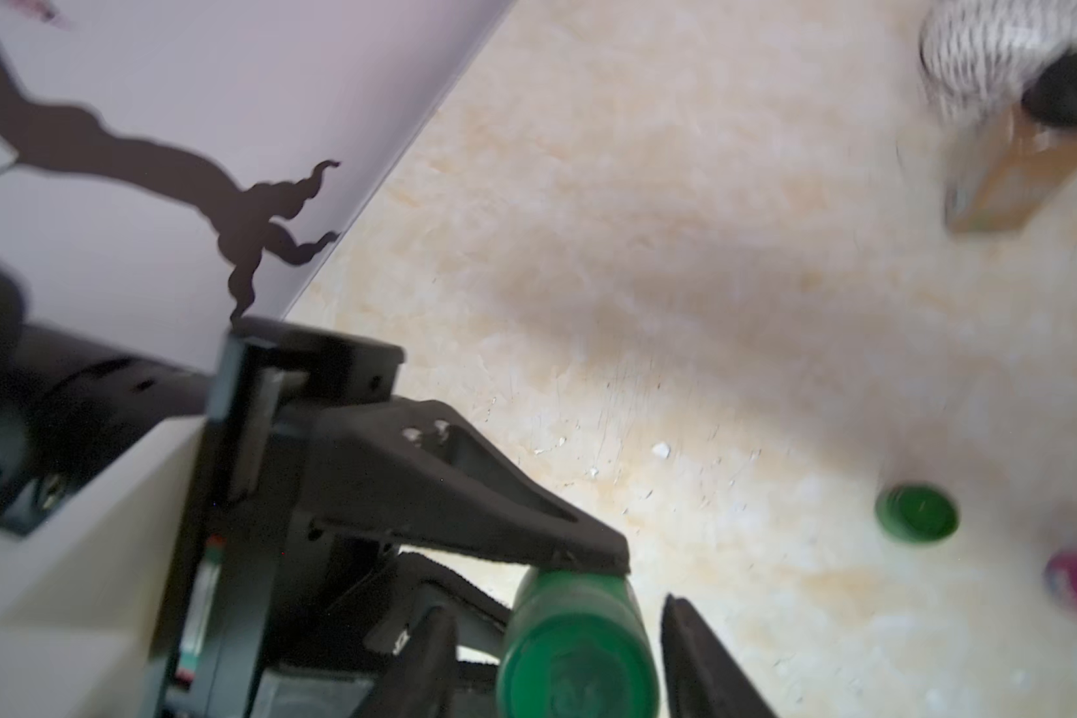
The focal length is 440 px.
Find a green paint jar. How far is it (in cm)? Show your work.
Location: (569, 592)
Edges: (498, 673), (657, 681)
Span in the image = sqrt((657 - 498)^2 + (681 - 673)^2) = 159 px
Actual span: about 3.1 cm
Distance = focal length * actual span / span in the image = 440 * 3.1 / 159 = 8.6 cm
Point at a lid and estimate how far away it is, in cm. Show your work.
Location: (575, 698)
Edges: (498, 671), (658, 684)
Span in the image = sqrt((658 - 498)^2 + (684 - 671)^2) = 161 px
Actual span: about 3.1 cm
Distance = focal length * actual span / span in the image = 440 * 3.1 / 161 = 8.5 cm
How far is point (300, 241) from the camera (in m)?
0.565
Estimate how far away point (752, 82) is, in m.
0.412
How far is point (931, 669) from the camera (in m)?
0.254
